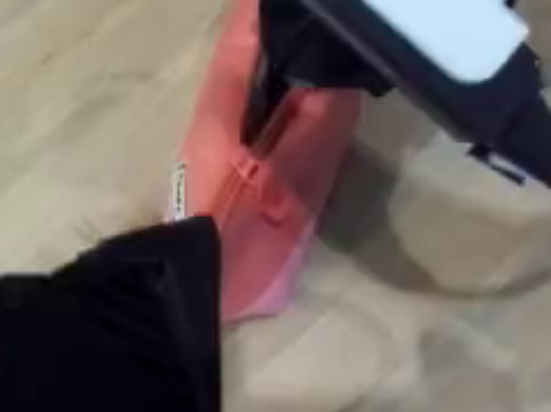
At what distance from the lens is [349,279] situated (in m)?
0.497

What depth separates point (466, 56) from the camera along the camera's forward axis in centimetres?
22.9

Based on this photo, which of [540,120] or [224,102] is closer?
[540,120]

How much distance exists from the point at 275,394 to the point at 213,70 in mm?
187

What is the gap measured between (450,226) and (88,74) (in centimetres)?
24.4

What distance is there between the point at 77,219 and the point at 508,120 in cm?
32.5

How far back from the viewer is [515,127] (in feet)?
0.778

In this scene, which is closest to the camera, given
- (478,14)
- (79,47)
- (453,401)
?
(478,14)

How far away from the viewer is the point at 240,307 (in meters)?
0.455

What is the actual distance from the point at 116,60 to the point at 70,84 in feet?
0.108

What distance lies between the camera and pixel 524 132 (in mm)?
237

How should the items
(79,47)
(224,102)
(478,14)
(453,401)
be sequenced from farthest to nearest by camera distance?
1. (79,47)
2. (453,401)
3. (224,102)
4. (478,14)

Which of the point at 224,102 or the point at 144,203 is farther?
the point at 144,203

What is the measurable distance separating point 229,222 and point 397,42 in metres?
0.199

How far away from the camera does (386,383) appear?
482 millimetres

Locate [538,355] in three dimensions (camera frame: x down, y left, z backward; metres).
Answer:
(0.084, -0.148, -0.490)

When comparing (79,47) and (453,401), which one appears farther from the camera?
(79,47)

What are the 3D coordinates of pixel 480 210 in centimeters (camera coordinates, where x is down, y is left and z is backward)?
(0.2, -12.2, -51.2)

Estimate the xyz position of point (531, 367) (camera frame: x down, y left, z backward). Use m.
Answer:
(0.091, -0.143, -0.488)

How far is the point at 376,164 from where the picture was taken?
0.518m

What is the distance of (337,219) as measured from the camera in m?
0.507

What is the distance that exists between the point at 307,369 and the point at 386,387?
0.045 metres

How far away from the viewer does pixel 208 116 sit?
45.5 cm
